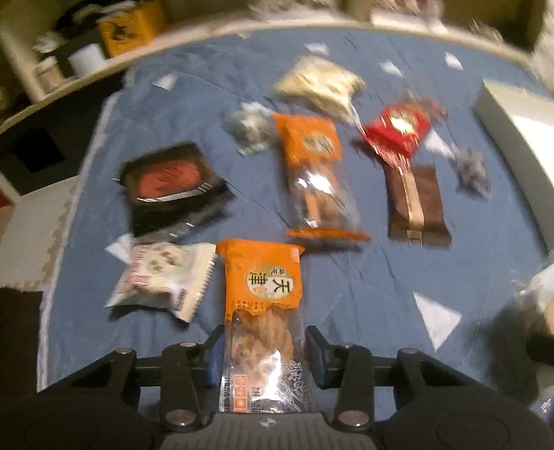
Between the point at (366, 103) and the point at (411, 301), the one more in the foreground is the point at (411, 301).
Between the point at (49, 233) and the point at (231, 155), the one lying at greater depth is the point at (49, 233).
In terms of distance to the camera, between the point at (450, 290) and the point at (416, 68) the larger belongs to the point at (416, 68).
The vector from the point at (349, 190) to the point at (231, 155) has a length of 11.1 cm.
